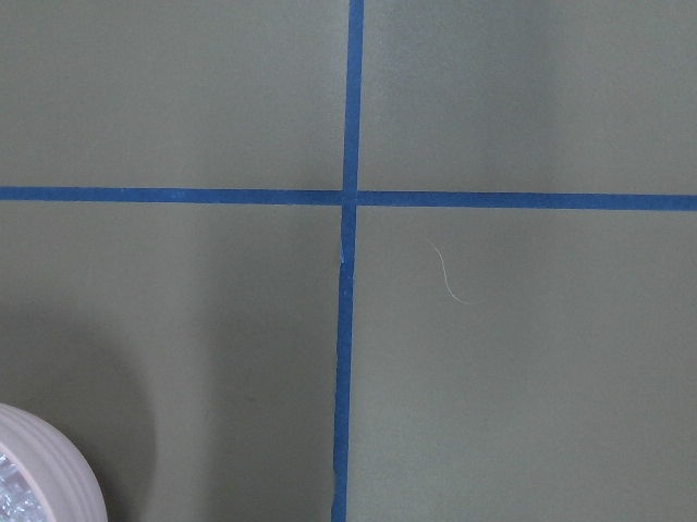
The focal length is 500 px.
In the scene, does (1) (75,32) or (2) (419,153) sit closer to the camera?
(2) (419,153)

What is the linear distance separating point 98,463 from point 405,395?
0.220 meters

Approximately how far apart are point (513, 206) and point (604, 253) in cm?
6.5

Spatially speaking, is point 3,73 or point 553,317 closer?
point 553,317

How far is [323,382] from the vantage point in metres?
0.337

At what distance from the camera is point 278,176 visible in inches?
13.59

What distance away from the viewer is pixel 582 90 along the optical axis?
0.326 metres

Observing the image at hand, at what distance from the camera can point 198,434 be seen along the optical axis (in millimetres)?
345

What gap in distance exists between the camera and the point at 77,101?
0.362 metres

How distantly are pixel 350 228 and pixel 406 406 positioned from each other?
0.405ft

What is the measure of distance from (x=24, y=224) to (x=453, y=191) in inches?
12.06

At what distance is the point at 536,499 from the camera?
0.321m

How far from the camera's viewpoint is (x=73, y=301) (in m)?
0.358

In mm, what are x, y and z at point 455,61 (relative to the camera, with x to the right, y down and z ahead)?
(70, -132, 335)

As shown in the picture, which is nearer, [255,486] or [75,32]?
[255,486]

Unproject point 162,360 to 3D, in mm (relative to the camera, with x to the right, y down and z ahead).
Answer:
(-130, 70, 349)

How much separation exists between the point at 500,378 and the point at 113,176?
30.0 centimetres

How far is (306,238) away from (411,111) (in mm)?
111

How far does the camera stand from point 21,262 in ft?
1.191

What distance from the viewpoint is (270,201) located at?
34.5 centimetres

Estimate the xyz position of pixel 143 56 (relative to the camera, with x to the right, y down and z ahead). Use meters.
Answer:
(-0.147, -0.145, 0.358)
